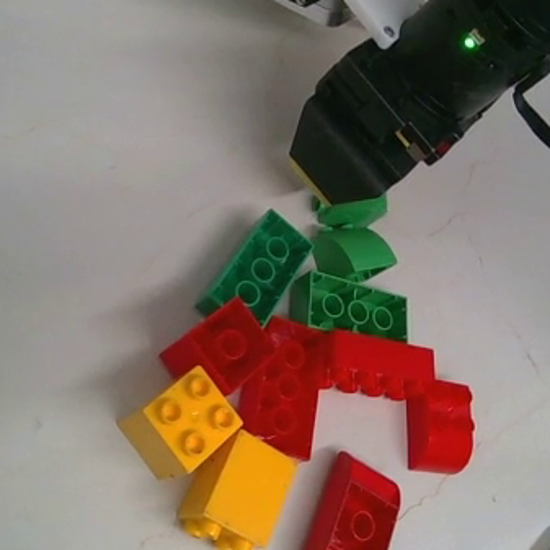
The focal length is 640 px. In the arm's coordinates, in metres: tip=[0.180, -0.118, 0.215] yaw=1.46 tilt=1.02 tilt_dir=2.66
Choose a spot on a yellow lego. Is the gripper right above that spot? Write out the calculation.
Yellow lego: pixel (191, 420)
Where the gripper would land: (49, 526)
Offset right in the picture ≈ 0.041 m
Offset up in the picture ≈ 0.038 m
Picture right, in the arm's axes = (cos(yaw), sin(yaw)) = (cos(1.46), sin(1.46)) = (0.111, 0.994)
Picture up, in the arm's axes = (-sin(yaw), cos(yaw)) = (-0.994, 0.111)
Move = offset right · picture right + offset up · picture up = 0.041 · (0.111, 0.994) + 0.038 · (-0.994, 0.111) = (-0.033, 0.045) m
Target = tip + move = (0.180, -0.118) + (-0.033, 0.045) = (0.147, -0.073) m
Distance to move = √((-0.033)² + 0.045²) = 0.056 m
Lined up (within 0.02 m)? 0.056 ≥ 0.02, so no
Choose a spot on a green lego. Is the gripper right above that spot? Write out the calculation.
Green lego: pixel (351, 253)
Where the gripper would land: (49, 526)
Offset right in the picture ≈ 0.128 m
Offset up in the picture ≈ 0.134 m
Picture right, in the arm's axes = (cos(yaw), sin(yaw)) = (cos(1.46), sin(1.46)) = (0.111, 0.994)
Picture up, in the arm's axes = (-sin(yaw), cos(yaw)) = (-0.994, 0.111)
Move = offset right · picture right + offset up · picture up = 0.128 · (0.111, 0.994) + 0.134 · (-0.994, 0.111) = (-0.119, 0.142) m
Target = tip + move = (0.180, -0.118) + (-0.119, 0.142) = (0.061, 0.024) m
Distance to move = √((-0.119)² + 0.142²) = 0.185 m
Lined up (within 0.02 m)? 0.185 ≥ 0.02, so no
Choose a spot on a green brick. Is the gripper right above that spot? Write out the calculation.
Green brick: pixel (275, 252)
Where the gripper would land: (49, 526)
Offset right in the picture ≈ 0.089 m
Offset up in the picture ≈ 0.132 m
Picture right, in the arm's axes = (cos(yaw), sin(yaw)) = (cos(1.46), sin(1.46)) = (0.111, 0.994)
Picture up, in the arm's axes = (-sin(yaw), cos(yaw)) = (-0.994, 0.111)
Move = offset right · picture right + offset up · picture up = 0.089 · (0.111, 0.994) + 0.132 · (-0.994, 0.111) = (-0.121, 0.103) m
Target = tip + move = (0.180, -0.118) + (-0.121, 0.103) = (0.059, -0.015) m
Distance to move = √((-0.121)² + 0.103²) = 0.159 m
Lined up (within 0.02 m)? 0.159 ≥ 0.02, so no
